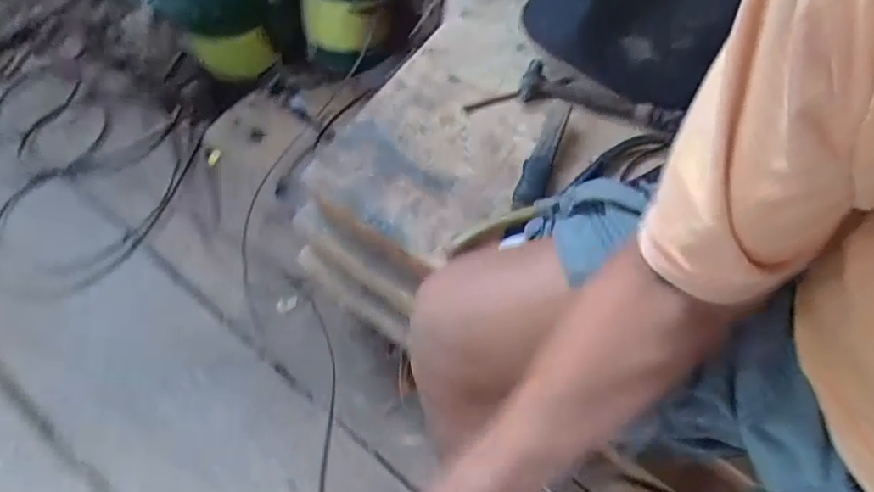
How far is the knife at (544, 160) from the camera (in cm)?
59.0
